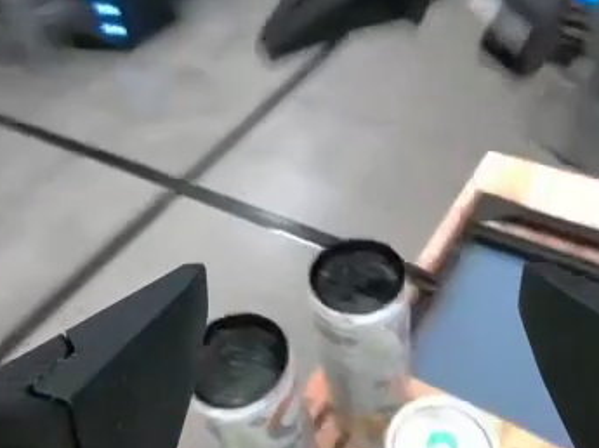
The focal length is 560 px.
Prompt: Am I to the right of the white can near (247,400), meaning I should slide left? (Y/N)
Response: Y

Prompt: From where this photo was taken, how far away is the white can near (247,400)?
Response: Around 0.275 m

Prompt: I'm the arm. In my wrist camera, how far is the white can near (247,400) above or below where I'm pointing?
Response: Down: 0.135 m

